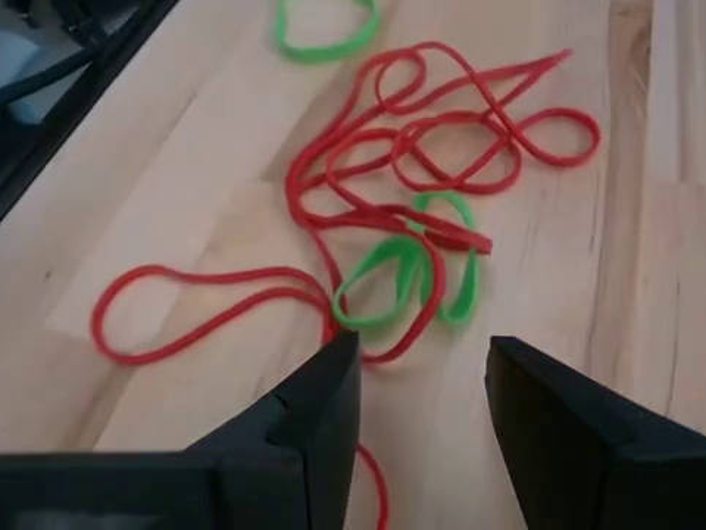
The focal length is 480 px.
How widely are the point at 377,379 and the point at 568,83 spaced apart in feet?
0.406

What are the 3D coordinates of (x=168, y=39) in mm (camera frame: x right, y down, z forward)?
(-91, -112, 241)

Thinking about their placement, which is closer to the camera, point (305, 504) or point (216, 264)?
point (305, 504)

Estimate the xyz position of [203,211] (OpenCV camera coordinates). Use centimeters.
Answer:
(-5.2, -1.9, 17.3)

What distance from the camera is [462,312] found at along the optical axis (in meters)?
0.128

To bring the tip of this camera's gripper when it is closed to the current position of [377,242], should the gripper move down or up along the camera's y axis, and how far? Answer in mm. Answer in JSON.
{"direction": "up", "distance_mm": 26}

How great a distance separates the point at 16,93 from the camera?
20.9 cm

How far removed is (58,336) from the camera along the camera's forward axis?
0.158m

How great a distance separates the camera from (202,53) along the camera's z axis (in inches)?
8.94

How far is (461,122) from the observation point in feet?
0.542

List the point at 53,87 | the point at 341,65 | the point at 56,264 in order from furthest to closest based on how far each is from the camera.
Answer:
the point at 53,87, the point at 341,65, the point at 56,264

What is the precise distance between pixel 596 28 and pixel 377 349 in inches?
5.88

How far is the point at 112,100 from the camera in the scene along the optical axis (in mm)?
224

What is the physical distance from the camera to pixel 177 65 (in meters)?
0.227

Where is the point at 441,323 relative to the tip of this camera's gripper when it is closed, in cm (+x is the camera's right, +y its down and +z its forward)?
(0.7, -0.3, 2.1)

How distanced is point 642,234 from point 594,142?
1.42 inches

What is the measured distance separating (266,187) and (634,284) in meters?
0.120

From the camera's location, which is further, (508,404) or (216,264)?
(216,264)

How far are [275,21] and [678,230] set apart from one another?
0.636 ft

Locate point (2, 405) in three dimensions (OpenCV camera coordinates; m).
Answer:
(-0.105, 0.042, 0.149)

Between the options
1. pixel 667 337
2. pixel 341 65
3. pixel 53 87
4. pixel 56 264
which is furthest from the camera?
pixel 53 87

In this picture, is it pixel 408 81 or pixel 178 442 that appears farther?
pixel 408 81

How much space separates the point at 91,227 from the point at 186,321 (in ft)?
0.209

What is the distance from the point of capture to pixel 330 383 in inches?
3.08

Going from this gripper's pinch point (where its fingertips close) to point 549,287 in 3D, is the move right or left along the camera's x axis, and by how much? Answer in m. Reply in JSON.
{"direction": "right", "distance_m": 0.036}

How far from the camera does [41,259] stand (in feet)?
0.586

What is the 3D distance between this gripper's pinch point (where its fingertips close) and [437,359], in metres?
0.017
